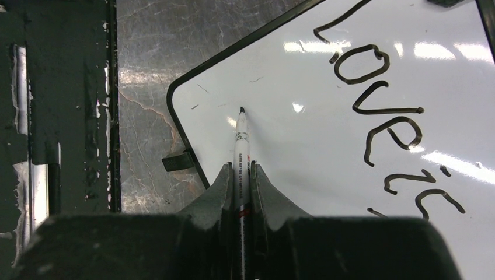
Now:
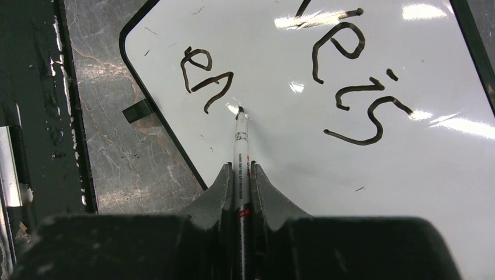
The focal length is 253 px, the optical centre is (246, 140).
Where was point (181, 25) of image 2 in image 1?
[237, 91]
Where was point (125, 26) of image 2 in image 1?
[177, 80]
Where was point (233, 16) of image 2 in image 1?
[292, 92]
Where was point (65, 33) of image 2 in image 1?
[114, 77]
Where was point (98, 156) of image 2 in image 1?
[130, 199]
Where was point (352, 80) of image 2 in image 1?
[403, 169]
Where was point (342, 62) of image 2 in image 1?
[396, 151]
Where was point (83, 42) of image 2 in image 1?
[130, 87]
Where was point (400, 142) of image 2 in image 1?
[446, 232]
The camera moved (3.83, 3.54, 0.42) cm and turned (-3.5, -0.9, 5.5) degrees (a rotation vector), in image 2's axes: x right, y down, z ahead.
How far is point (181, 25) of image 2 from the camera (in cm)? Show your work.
Match in image 1: (237, 91)
Lens distortion: small
Without the rotation = (237, 91) rotated by (3.5, 0.9, -5.5) degrees = (235, 76)
Shift in x = 235 - 181 = 54 px
Pixels from centre = 235 - 246 = -11 px
Depth = (focal length * move right - pixels from centre * move ahead) / shift = (253 * 3.83 - (-11) * 0.42) / 54 = (968.99 - (-4.62)) / 54 = 973.61 / 54 = 18.0 cm
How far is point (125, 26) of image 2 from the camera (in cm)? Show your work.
Match in image 1: (177, 80)
Lens distortion: small
Without the rotation = (177, 80) rotated by (3.5, 0.9, -5.5) degrees = (174, 71)
Shift in x = 174 - 125 = 49 px
Pixels from centre = 174 - 246 = -72 px
Depth = (focal length * move right - pixels from centre * move ahead) / shift = (253 * 3.83 - (-72) * 0.42) / 49 = (968.99 - (-30.24)) / 49 = 999.23 / 49 = 20.4 cm
